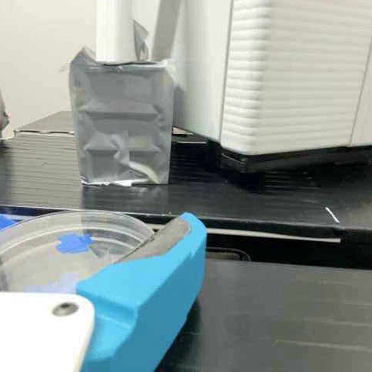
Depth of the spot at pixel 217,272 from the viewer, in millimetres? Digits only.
183
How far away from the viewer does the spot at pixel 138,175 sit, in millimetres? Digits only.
333
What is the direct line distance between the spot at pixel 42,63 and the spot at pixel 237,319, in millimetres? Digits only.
928
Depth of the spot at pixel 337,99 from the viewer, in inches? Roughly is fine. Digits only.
13
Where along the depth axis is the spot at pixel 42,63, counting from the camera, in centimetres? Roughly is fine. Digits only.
89
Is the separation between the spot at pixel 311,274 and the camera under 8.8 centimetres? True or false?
false
